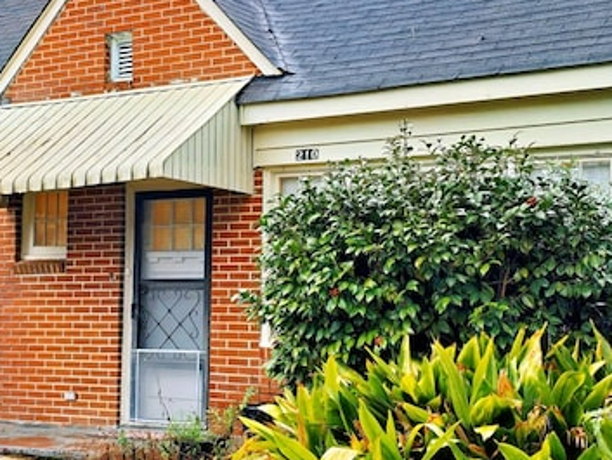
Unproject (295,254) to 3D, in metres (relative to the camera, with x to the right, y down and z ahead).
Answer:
(-0.07, 0.17, 7.31)

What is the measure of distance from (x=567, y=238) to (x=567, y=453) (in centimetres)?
182

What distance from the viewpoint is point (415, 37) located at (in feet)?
32.7

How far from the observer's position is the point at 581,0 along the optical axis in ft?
31.2

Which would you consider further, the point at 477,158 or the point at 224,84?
the point at 224,84

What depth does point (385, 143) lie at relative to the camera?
943cm

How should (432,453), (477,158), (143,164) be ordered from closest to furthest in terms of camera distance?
(432,453) < (477,158) < (143,164)

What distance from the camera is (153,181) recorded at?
10.6 metres

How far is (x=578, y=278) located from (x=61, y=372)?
6063mm

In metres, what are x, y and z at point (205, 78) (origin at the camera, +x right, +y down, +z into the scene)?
(-0.99, -1.48, 10.40)

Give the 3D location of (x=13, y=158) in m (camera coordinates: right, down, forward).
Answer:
(-2.81, -0.68, 10.06)

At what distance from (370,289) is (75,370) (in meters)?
5.01

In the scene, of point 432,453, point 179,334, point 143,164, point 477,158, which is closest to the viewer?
point 432,453

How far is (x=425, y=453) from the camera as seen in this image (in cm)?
518

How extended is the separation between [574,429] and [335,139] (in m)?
4.93

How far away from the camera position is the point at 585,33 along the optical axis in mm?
8927

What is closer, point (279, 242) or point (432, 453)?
point (432, 453)

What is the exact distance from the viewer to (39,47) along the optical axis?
1133cm

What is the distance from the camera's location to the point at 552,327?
22.5ft

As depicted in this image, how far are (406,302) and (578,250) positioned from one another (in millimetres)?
1114

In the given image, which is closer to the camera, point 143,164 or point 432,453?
point 432,453

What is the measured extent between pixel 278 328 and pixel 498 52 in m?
3.31

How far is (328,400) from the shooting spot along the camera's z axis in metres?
5.75
